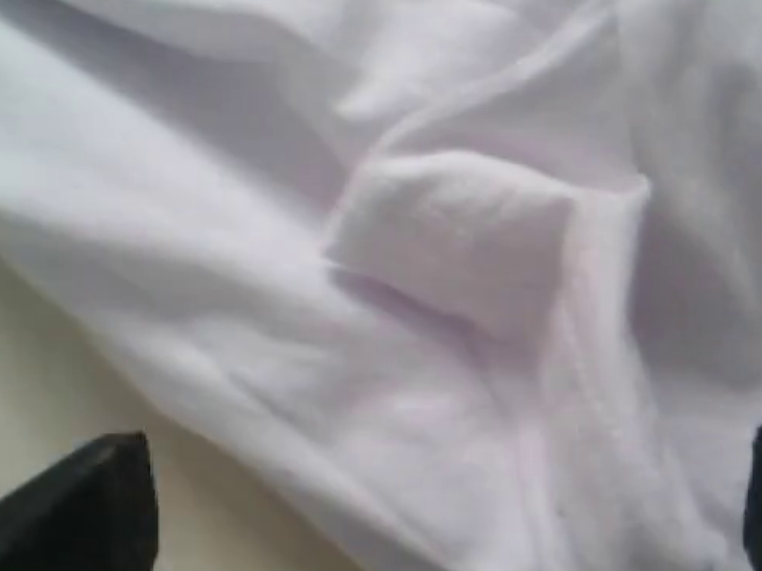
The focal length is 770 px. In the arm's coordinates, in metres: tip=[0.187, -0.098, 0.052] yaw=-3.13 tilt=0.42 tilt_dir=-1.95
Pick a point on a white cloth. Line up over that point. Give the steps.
White cloth: at (484, 310)
Going straight down, the gripper lands at: (411, 428)
Offset right in the picture ≈ 0.017 m
Offset up in the picture ≈ 0.027 m
Picture right, in the arm's axes = (cos(yaw), sin(yaw)) = (cos(-3.13), sin(-3.13)) = (-1.000, -0.012)
Picture up, in the arm's axes = (-sin(yaw), cos(yaw)) = (0.012, -1.000)
Move = offset right * picture right + offset up * picture up = 0.017 * (-1.000, -0.012) + 0.027 * (0.012, -1.000) = (-0.017, -0.027) m
Target = tip + move = (0.187, -0.098) + (-0.017, -0.027) = (0.170, -0.125) m
Length of the move = sqrt((-0.017)^2 + (-0.027)^2) = 0.032 m
Lined up already (within 0.02 m)? 0.032 >= 0.02, so no
